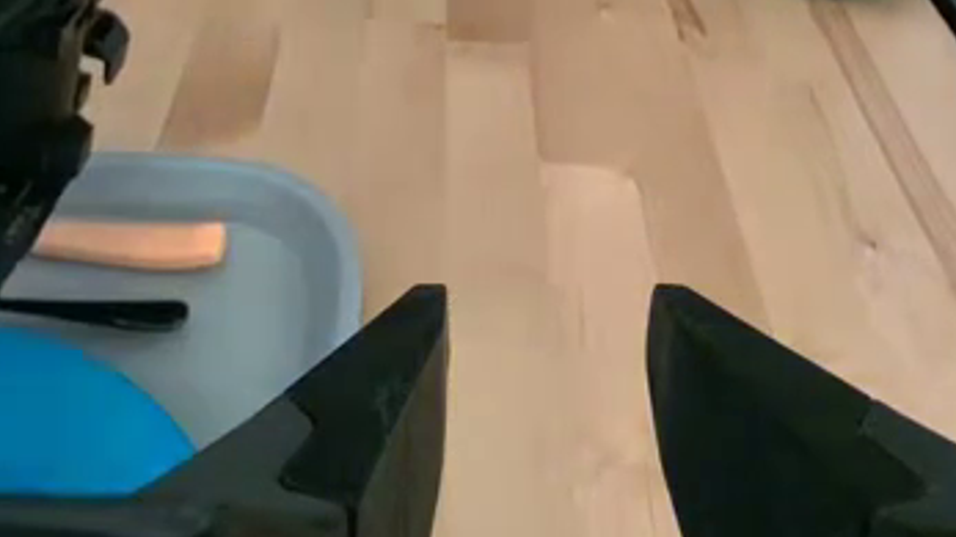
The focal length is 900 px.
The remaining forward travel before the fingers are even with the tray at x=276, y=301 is 9.5 in.
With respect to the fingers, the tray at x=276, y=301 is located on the left.
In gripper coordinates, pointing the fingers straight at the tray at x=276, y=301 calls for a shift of 3.6 in left and 4.9 in down.
